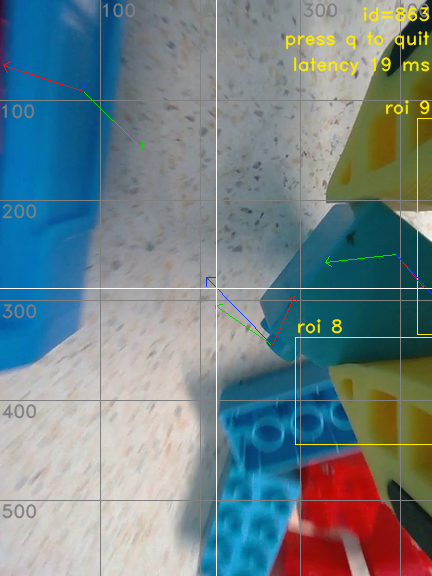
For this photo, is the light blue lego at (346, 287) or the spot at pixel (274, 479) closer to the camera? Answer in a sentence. The light blue lego at (346, 287) is in front.
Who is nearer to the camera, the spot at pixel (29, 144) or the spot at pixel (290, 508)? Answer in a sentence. It's the spot at pixel (29, 144).
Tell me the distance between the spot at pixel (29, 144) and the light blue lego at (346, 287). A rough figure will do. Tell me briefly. 0.09 meters
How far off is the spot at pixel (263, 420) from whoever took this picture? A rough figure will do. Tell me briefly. Approximately 0.14 meters.
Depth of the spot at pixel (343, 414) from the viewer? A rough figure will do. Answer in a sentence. The camera is 0.14 meters from the spot at pixel (343, 414).
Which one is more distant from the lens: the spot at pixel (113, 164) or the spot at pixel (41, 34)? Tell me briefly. The spot at pixel (113, 164), I'd say.
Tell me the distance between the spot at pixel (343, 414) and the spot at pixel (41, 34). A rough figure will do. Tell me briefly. Around 0.15 meters, point to point.
